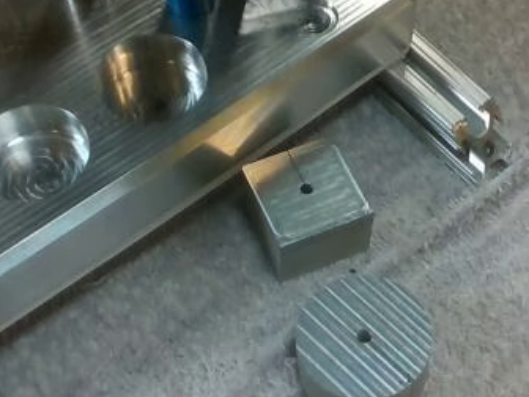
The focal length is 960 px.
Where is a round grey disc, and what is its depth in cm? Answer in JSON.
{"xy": [362, 336], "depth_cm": 34.1}
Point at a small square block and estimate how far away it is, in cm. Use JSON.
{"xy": [314, 211], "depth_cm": 36.4}
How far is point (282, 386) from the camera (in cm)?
36.1
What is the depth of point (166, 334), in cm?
37.1
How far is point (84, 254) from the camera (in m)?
0.35
